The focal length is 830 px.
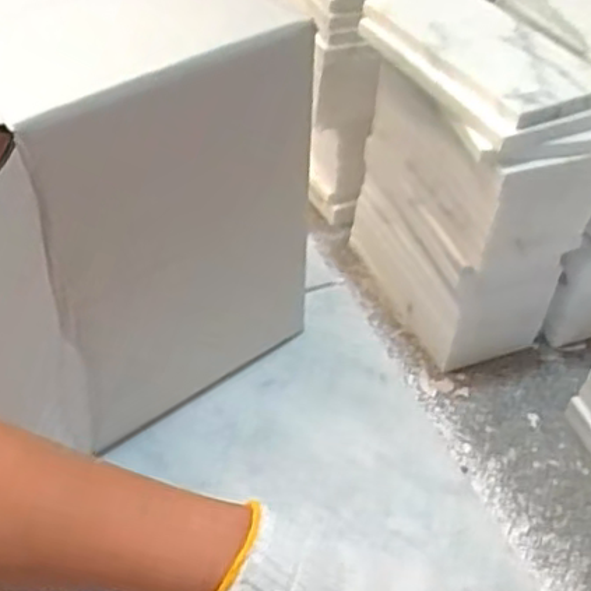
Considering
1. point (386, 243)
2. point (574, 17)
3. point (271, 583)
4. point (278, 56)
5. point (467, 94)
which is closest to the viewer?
point (271, 583)

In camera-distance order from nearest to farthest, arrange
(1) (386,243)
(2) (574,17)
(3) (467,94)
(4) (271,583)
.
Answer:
(4) (271,583) < (3) (467,94) < (2) (574,17) < (1) (386,243)

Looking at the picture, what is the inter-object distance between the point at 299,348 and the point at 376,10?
22.6cm

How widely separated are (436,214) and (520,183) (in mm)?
74

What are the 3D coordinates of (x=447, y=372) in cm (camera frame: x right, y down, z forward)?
(10.6, 5.4, 57.5)

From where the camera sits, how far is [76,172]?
390mm

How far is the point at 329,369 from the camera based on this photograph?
21.93 inches

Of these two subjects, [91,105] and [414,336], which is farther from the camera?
[414,336]

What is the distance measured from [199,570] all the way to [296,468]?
178 millimetres

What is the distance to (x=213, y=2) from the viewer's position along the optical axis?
0.459 meters

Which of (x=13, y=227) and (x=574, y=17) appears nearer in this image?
(x=13, y=227)

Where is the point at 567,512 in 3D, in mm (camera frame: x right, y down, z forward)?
(167, 132, 498)

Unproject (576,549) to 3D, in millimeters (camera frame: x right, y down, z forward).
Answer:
(166, 150, 479)

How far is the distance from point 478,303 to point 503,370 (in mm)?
71

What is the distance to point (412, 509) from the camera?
48.0cm

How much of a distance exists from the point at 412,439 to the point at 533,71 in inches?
9.11

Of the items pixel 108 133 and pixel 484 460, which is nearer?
pixel 108 133

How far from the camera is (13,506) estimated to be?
1.019 ft

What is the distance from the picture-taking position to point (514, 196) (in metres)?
0.481

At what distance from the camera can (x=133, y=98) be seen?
14.74 inches

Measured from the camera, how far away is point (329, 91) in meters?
0.609

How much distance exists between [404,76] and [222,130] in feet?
0.514

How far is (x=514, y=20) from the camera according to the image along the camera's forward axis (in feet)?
1.763
